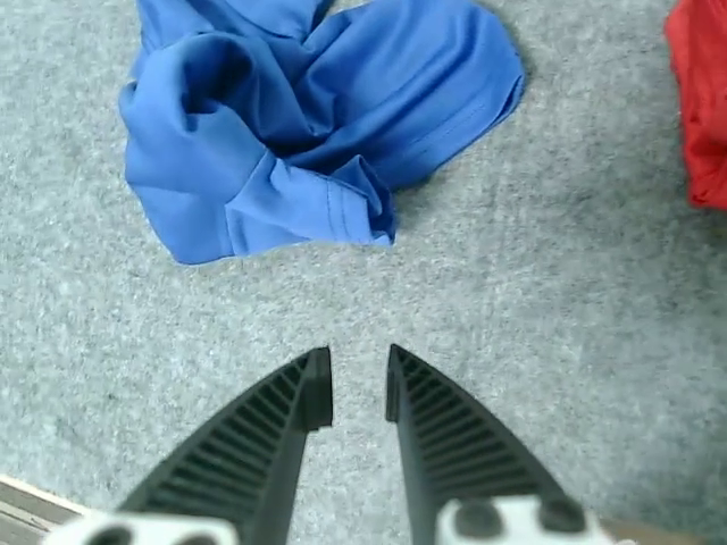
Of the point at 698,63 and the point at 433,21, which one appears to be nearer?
the point at 698,63

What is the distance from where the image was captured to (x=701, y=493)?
237 millimetres

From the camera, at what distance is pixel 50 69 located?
348 mm

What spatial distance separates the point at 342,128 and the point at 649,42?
0.154 m

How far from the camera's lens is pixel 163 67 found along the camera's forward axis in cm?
19.5

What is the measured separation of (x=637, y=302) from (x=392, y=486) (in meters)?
0.157

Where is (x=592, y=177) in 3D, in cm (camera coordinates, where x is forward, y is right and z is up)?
(25.3, 11.3, 4.7)

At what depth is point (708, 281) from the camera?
238 millimetres

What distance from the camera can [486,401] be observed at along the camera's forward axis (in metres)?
0.265

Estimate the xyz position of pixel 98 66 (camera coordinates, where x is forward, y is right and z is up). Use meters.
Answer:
(0.337, -0.173, 0.136)

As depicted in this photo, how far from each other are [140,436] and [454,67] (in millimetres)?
286

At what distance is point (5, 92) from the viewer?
1.183 feet

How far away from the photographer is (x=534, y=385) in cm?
25.8

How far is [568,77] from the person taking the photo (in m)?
0.254

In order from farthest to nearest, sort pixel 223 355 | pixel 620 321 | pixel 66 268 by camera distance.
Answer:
pixel 66 268
pixel 223 355
pixel 620 321

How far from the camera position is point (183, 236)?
0.287 m

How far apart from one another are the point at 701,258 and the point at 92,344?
0.352 meters

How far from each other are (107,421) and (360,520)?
0.574 feet

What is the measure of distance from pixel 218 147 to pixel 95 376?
0.217 meters

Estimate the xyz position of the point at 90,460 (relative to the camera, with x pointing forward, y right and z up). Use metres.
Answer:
(0.334, -0.176, -0.121)

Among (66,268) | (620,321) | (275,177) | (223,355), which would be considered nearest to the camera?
(275,177)

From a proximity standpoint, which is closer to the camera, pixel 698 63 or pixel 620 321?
pixel 698 63
